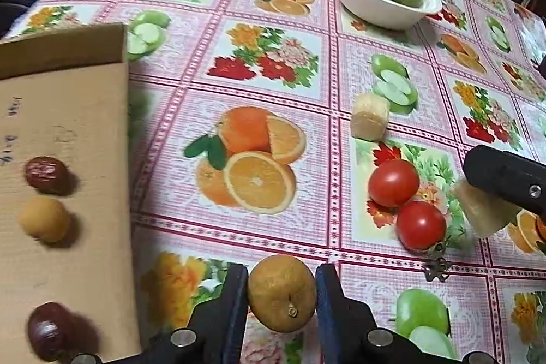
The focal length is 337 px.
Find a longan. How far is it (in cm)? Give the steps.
Location: (281, 292)
Edges: (276, 254), (287, 333)
Size in pixels = sqrt((287 - 276)^2 + (333 - 254)^2) = 80 px
Physical size: about 2.8 cm
Distance = focal length * physical size / size in pixels = 337 * 2.8 / 80 = 11.8 cm
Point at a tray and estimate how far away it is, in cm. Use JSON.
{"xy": [123, 114], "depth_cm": 17.8}
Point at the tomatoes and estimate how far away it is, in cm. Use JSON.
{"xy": [408, 196], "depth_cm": 20.8}
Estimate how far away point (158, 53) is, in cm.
27.0
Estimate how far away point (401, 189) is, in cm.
20.5
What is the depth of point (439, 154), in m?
0.263
